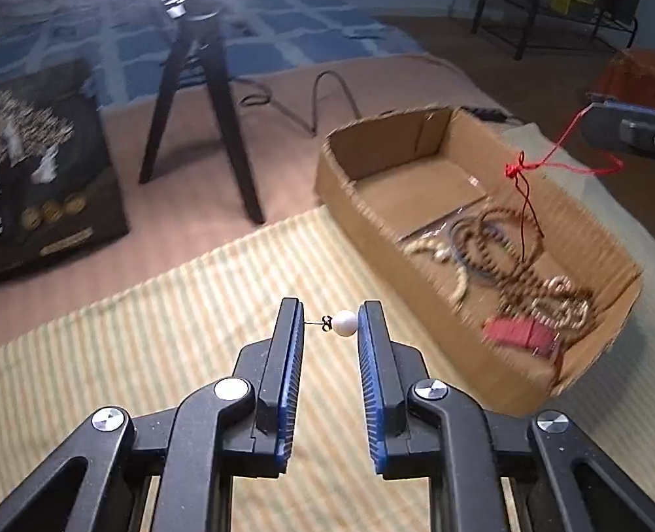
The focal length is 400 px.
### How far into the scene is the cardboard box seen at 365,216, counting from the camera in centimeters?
27.0 cm

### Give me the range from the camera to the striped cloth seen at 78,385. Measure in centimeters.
22.7 cm

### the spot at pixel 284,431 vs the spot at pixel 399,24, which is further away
The spot at pixel 399,24

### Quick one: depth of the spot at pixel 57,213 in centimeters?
25.4 cm

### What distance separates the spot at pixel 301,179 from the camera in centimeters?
37.9 cm

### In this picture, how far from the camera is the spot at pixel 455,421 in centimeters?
7.2 cm

